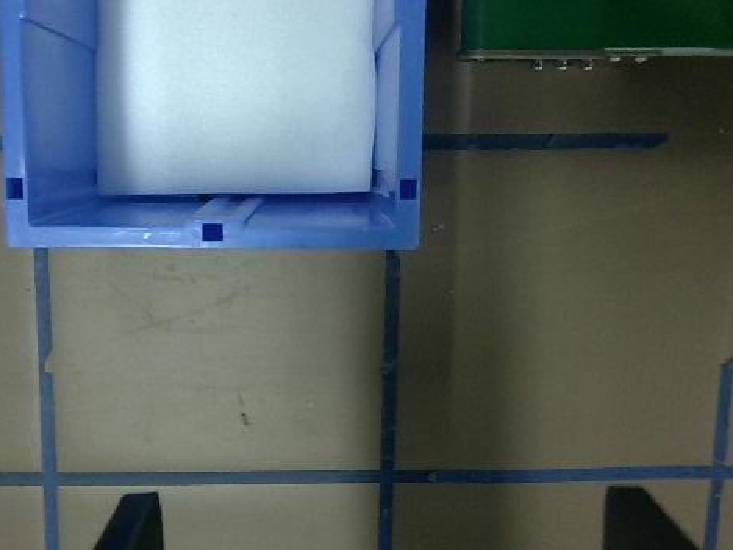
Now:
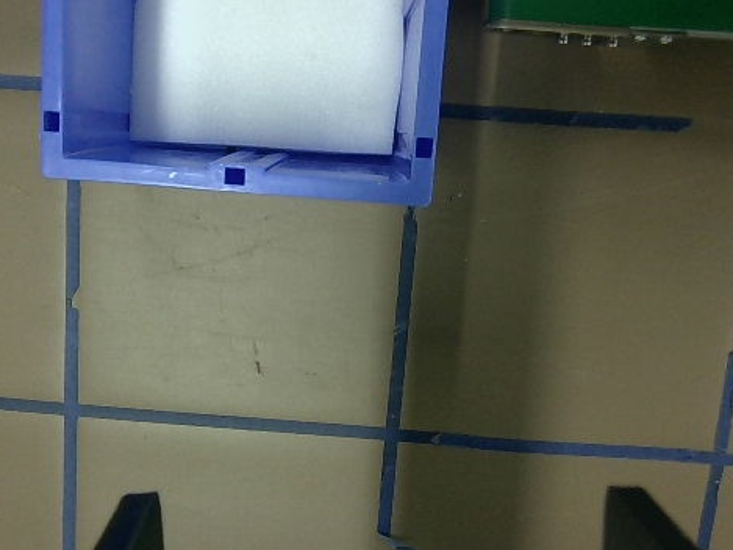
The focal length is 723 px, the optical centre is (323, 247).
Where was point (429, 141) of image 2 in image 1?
[412, 182]
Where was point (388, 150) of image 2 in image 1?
[366, 187]
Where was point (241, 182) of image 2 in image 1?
[219, 237]
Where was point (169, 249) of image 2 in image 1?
[145, 303]
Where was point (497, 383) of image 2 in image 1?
[493, 415]
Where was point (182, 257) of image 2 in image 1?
[158, 310]
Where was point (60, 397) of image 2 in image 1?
[37, 467]
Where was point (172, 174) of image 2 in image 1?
[146, 234]
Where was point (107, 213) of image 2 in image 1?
[76, 270]
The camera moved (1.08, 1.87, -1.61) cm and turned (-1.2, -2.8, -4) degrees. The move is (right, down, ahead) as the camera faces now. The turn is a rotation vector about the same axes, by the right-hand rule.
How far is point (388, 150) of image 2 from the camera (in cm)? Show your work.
In image 1: (366, 187)
Lens distortion: small
With the camera's turn undone = (366, 187) rotated by (1.2, 2.8, 4) degrees = (406, 176)
Parallax in y = 176 - 150 = 26 px
Pixels from centre = 176 - 247 = -71 px
Depth = (focal length × move down - pixels from centre × move ahead) / parallax = (723 × 1.87 - (-71) × (-1.61)) / 26 = (1352.01 - 114.31) / 26 = 1237.7 / 26 = 47.6 cm
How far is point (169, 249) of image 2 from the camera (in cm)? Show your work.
In image 1: (145, 303)
Lens distortion: small
With the camera's turn undone = (145, 303) rotated by (1.2, 2.8, 4) degrees = (179, 276)
Parallax in y = 276 - 249 = 27 px
Pixels from centre = 276 - 247 = 29 px
Depth = (focal length × move down - pixels from centre × move ahead) / parallax = (723 × 1.87 - 29 × (-1.61)) / 27 = (1352.01 - (-46.69)) / 27 = 1398.7 / 27 = 51.8 cm
